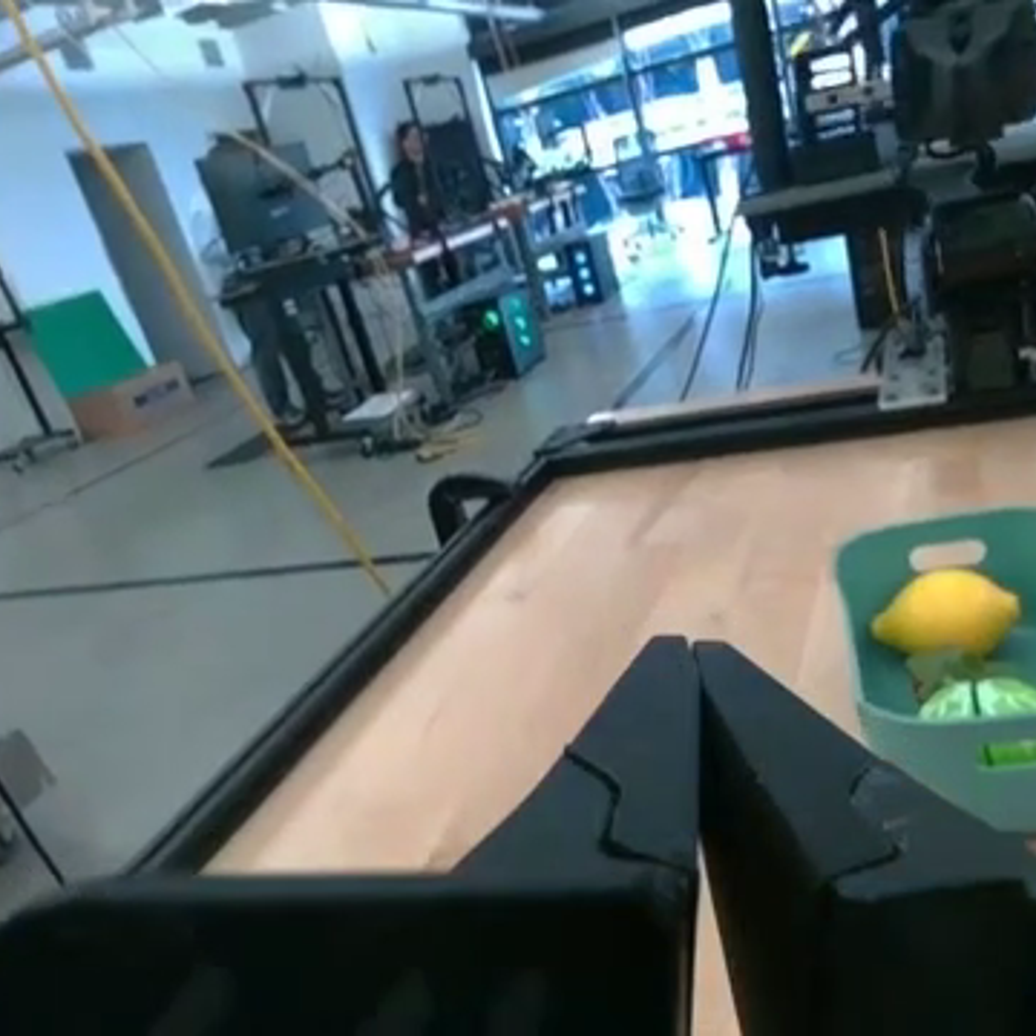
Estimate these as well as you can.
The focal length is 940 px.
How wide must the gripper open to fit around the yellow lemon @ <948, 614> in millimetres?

It measures about 35 mm.

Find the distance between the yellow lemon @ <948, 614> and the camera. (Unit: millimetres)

It's roughly 397 mm from the lens.

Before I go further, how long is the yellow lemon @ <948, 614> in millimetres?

My estimate is 55 mm.

